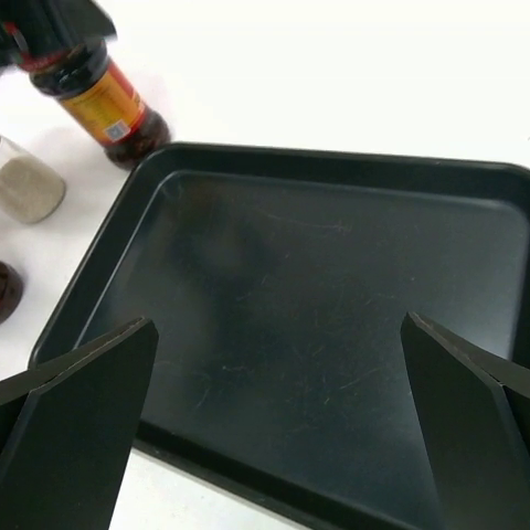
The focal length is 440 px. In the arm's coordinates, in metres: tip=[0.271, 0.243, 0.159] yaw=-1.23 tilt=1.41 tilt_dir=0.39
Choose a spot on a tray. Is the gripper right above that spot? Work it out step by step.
Tray: pixel (379, 168)
Going straight down, the gripper lands at: (358, 410)
Error right in the picture ≈ 0.036 m
Error up in the picture ≈ 0.164 m
Picture right, in the arm's axes = (cos(yaw), sin(yaw)) = (cos(-1.23), sin(-1.23)) = (0.334, -0.942)
Picture up, in the arm's axes = (-sin(yaw), cos(yaw)) = (0.942, 0.334)
Move = error right · picture right + error up · picture up = 0.036 · (0.334, -0.942) + 0.164 · (0.942, 0.334) = (0.167, 0.021) m
Target = tip + move = (0.271, 0.243) + (0.167, 0.021) = (0.438, 0.264) m
Length of the move = √(0.167² + 0.021²) = 0.168 m
Lined up (within 0.02 m)? 0.168 ≥ 0.02, so no
